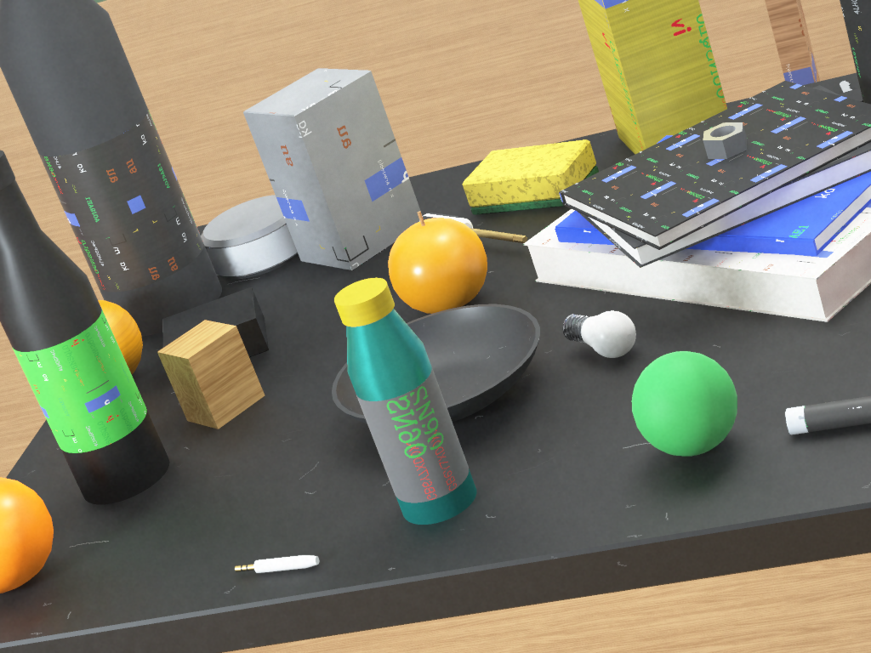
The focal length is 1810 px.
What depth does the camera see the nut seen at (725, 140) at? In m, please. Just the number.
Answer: 1.2
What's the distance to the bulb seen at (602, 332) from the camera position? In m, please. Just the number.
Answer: 1.1
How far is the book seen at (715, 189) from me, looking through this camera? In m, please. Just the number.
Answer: 1.1
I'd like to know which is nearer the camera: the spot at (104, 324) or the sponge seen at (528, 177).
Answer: spot at (104, 324)
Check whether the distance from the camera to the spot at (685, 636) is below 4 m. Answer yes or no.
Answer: Yes.
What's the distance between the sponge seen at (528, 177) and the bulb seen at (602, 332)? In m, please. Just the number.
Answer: 0.3
